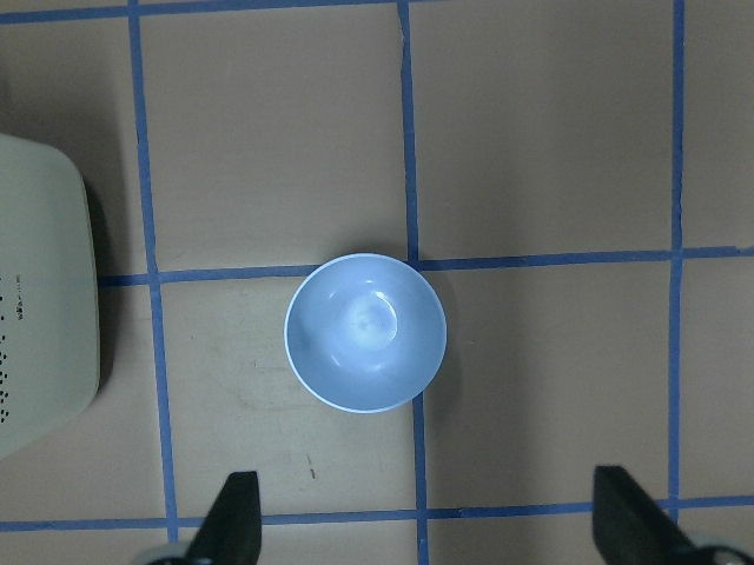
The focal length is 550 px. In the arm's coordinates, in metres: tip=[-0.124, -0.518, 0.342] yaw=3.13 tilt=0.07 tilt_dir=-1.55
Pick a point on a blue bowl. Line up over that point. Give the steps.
Blue bowl: pixel (365, 320)
Going straight down, the gripper lands at: (397, 330)
Offset right in the picture ≈ -0.029 m
Offset up in the picture ≈ 0.010 m
Picture right, in the arm's axes = (cos(yaw), sin(yaw)) = (cos(3.13), sin(3.13)) = (-1.000, 0.012)
Picture up, in the arm's axes = (-sin(yaw), cos(yaw)) = (-0.012, -1.000)
Move = offset right × picture right + offset up × picture up = -0.029 × (-1.000, 0.012) + 0.010 × (-0.012, -1.000) = (0.029, -0.010) m
Target = tip + move = (-0.124, -0.518) + (0.029, -0.010) = (-0.095, -0.528) m
Length of the move = √(0.029² + (-0.010)²) = 0.031 m
Lined up to begin with (within 0.02 m)? 0.031 ≥ 0.02, so no
